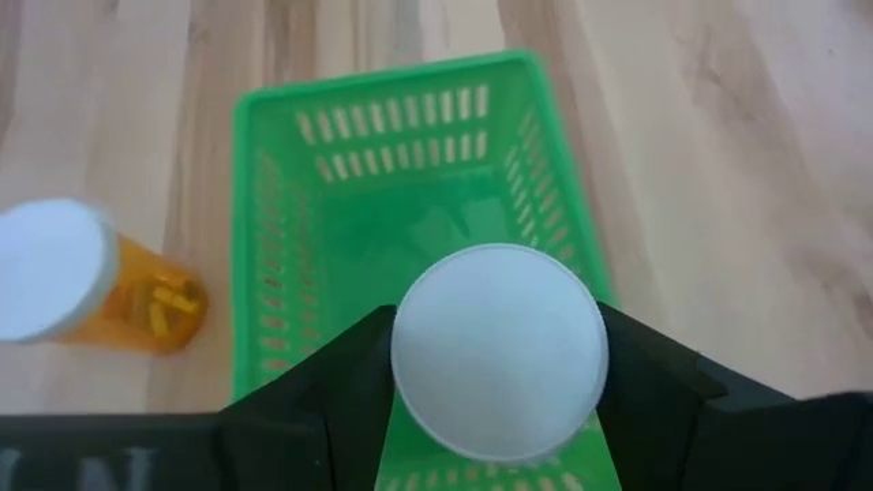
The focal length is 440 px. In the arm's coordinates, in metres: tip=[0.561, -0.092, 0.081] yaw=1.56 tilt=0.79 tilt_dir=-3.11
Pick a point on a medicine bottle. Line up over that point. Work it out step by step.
Medicine bottle: pixel (501, 349)
Spot straight below the gripper: (485, 324)
Offset right in the image: about 0.001 m
Offset up in the image: about -0.011 m
Image right, in the arm's axes = (cos(yaw), sin(yaw)) = (cos(1.56), sin(1.56)) = (0.011, 1.000)
Image up, in the arm's axes = (-sin(yaw), cos(yaw)) = (-1.000, 0.011)
Move = offset right * image right + offset up * image up = 0.001 * (0.011, 1.000) + (-0.011) * (-1.000, 0.011) = (0.011, 0.001) m
Target = tip + move = (0.561, -0.092) + (0.011, 0.001) = (0.572, -0.091) m
Length of the move = sqrt(0.011^2 + 0.001^2) = 0.011 m
Lined up before moving (within 0.02 m)? 0.011 < 0.02, so yes
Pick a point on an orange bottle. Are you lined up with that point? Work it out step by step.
Orange bottle: pixel (82, 288)
Spot straight below the gripper: (485, 324)
Offset right in the image: about -0.113 m
Offset up in the image: about 0.013 m
Image right, in the arm's axes = (cos(yaw), sin(yaw)) = (cos(1.56), sin(1.56)) = (0.011, 1.000)
Image up, in the arm's axes = (-sin(yaw), cos(yaw)) = (-1.000, 0.011)
Move = offset right * image right + offset up * image up = -0.113 * (0.011, 1.000) + 0.013 * (-1.000, 0.011) = (-0.014, -0.113) m
Target = tip + move = (0.561, -0.092) + (-0.014, -0.113) = (0.547, -0.205) m
Length of the move = sqrt((-0.014)^2 + (-0.113)^2) = 0.114 m
Lined up (within 0.02 m)? 0.114 >= 0.02, so no
